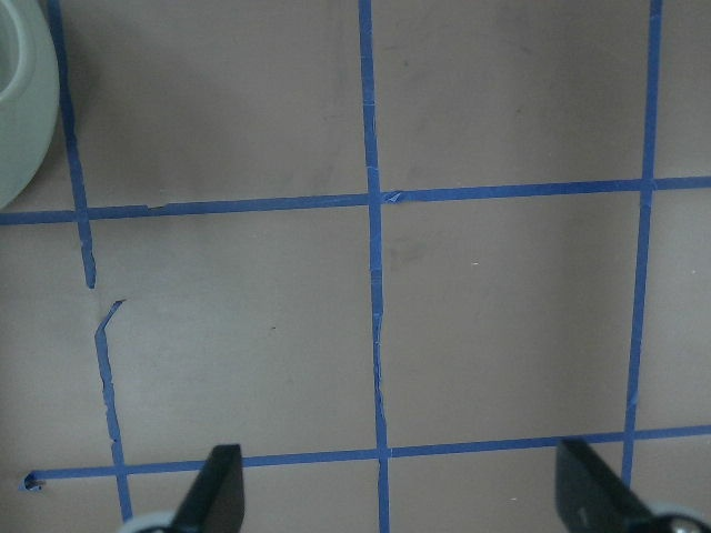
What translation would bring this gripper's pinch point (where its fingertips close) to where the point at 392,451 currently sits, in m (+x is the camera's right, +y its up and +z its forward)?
(0.022, -0.116, 0.329)

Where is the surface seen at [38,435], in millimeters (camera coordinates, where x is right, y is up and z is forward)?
(-291, -153, 470)

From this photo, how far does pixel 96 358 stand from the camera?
1.498ft

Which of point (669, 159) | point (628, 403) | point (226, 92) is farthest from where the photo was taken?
point (628, 403)

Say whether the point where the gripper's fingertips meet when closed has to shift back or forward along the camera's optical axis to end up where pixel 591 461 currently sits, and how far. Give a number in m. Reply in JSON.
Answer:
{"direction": "back", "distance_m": 0.031}

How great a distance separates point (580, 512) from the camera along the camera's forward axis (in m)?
0.13

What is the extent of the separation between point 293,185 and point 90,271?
0.19m

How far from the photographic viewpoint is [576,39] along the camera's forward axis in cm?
41.4

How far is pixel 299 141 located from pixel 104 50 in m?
0.17

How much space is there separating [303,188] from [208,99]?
103mm

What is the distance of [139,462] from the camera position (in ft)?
1.58

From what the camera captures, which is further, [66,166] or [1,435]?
[1,435]

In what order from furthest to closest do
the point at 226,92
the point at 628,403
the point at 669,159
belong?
the point at 628,403, the point at 669,159, the point at 226,92

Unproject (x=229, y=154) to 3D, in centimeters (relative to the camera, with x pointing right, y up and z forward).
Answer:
(-10.5, 9.3, 42.5)

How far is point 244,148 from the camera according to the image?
42.4cm

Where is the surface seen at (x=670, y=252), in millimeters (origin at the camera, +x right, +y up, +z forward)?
(280, 14, 459)

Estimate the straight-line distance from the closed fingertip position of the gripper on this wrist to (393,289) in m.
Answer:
0.30

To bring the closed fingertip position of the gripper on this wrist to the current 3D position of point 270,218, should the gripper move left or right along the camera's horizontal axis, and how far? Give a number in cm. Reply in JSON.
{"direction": "left", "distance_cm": 8.5}

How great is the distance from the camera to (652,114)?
431mm

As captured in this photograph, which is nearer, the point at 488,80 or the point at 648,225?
the point at 488,80

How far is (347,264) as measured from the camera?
1.473 ft

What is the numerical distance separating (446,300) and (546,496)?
0.23m

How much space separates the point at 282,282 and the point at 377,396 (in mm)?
138

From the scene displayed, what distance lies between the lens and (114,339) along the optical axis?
0.45 meters

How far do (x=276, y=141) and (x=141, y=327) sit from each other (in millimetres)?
200

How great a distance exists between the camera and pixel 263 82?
41.3cm

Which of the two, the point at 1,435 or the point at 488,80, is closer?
the point at 488,80
